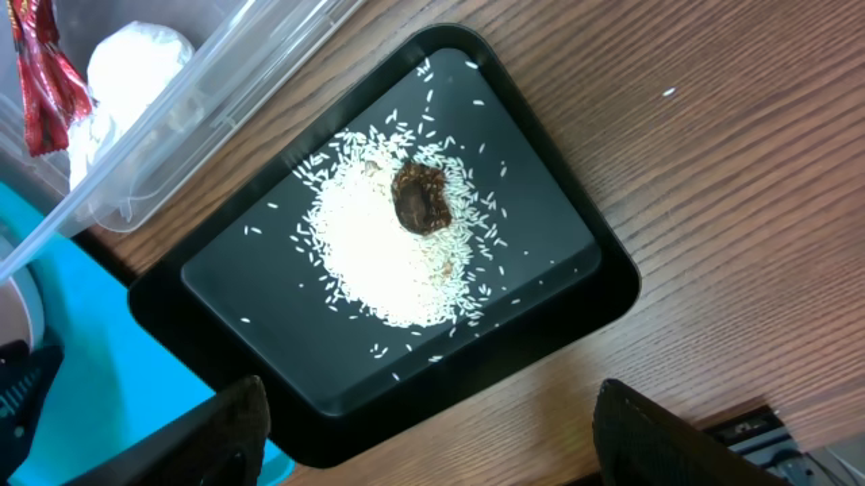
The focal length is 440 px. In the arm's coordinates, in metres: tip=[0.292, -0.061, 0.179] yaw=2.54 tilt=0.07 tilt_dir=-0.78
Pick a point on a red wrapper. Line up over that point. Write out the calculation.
Red wrapper: at (58, 103)
Where the gripper would land: (450, 176)
Error right in the image ≈ -0.213 m
Error up in the image ≈ 0.042 m
Image right, in the arm's axes = (cos(yaw), sin(yaw)) = (cos(2.54), sin(2.54)) = (-0.824, 0.566)
Image up, in the arm's axes = (-sin(yaw), cos(yaw)) = (-0.566, -0.824)
Move = error right × image right + error up × image up = -0.213 × (-0.824, 0.566) + 0.042 × (-0.566, -0.824) = (0.152, -0.155) m
Goal = tip + move = (0.292, -0.061) + (0.152, -0.155) = (0.444, -0.216) m
Length of the move = √(0.152² + (-0.155)²) = 0.217 m
Lined up to begin with (within 0.02 m)? 0.217 ≥ 0.02, so no
